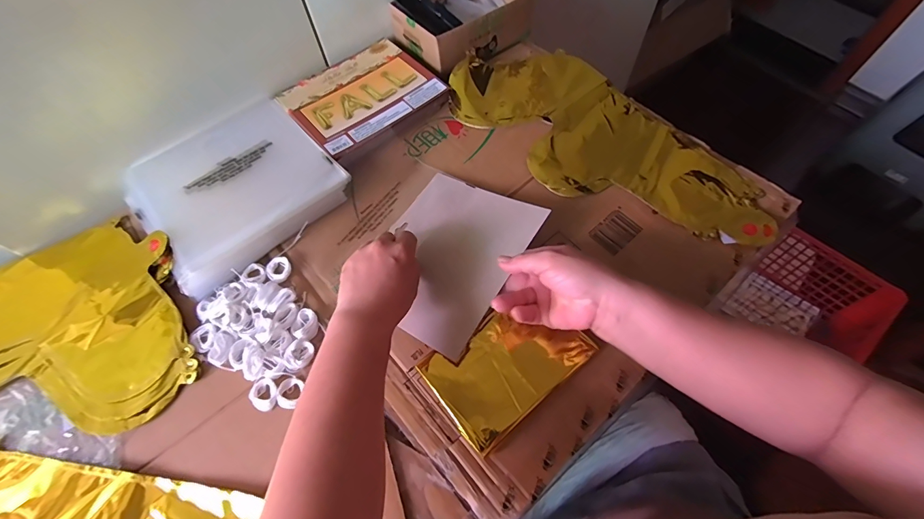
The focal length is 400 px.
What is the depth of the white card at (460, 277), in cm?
45.2
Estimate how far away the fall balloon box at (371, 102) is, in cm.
56.8
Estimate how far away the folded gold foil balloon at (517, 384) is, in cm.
40.1
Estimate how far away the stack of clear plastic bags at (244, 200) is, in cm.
49.7
